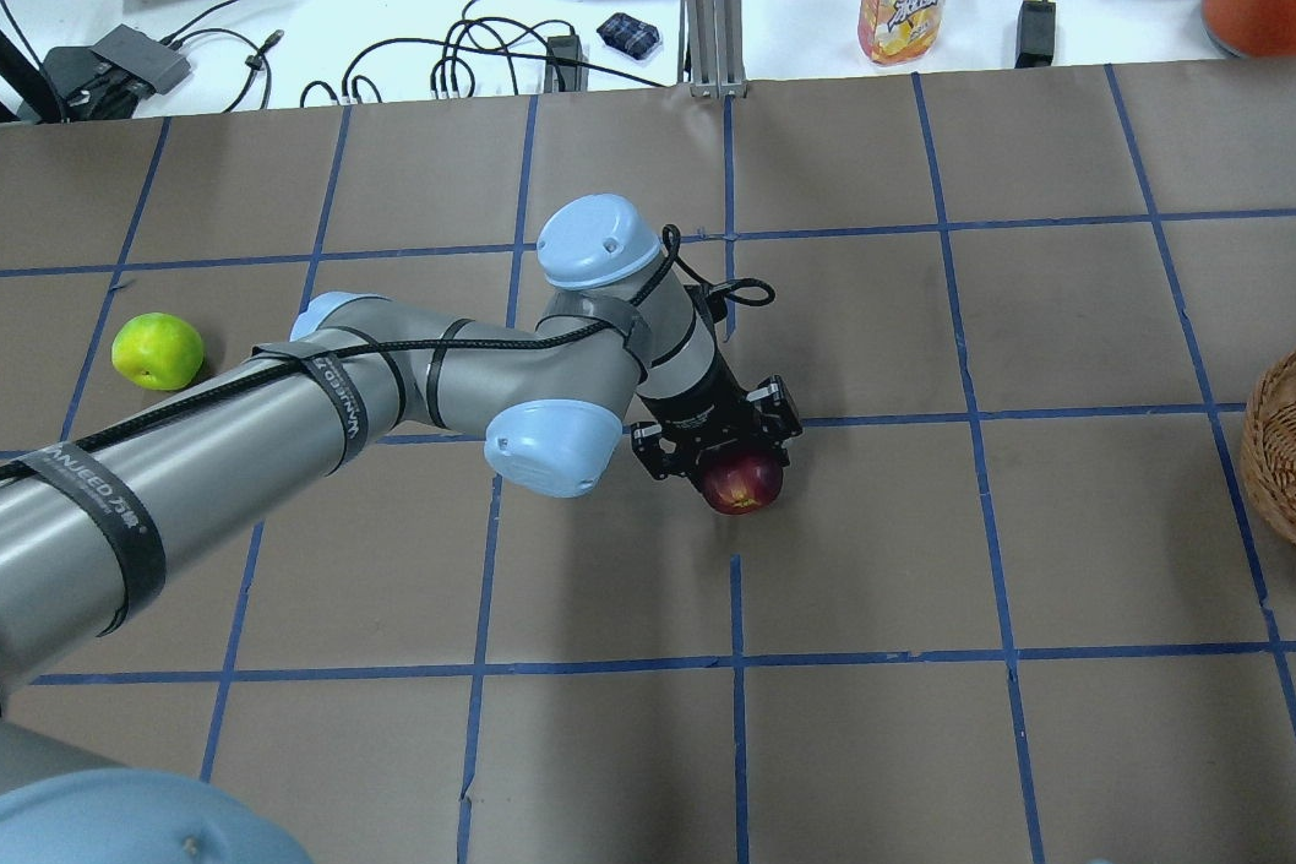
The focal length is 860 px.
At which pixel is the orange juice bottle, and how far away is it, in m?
(889, 31), 1.141 m
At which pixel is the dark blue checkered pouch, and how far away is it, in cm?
(636, 38), 120.8 cm
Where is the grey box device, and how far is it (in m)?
(161, 65), 1.228 m
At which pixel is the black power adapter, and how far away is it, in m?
(575, 77), 1.165 m
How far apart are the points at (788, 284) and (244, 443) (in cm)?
64.4
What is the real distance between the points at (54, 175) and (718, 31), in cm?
86.1
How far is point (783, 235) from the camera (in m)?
0.98
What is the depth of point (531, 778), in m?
0.75
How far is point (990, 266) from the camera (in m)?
0.95
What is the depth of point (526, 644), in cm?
80.1
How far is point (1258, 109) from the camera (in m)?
1.01
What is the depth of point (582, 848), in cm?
72.8
